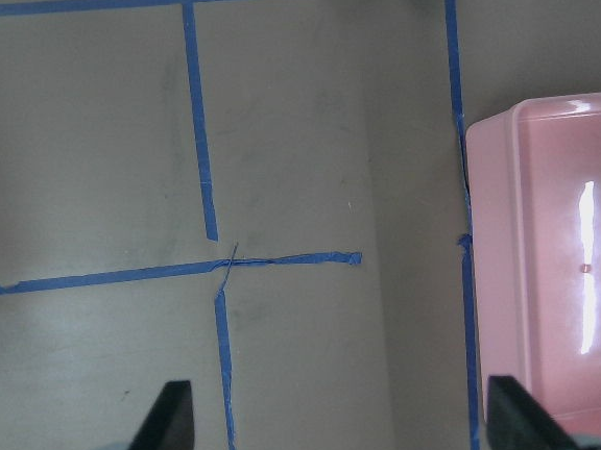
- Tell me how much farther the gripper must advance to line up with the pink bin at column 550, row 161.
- Around 30.9 centimetres.
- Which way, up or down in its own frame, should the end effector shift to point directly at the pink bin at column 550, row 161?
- Up.
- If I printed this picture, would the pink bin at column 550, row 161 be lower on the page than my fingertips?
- No.
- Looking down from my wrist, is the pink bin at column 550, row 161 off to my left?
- No.
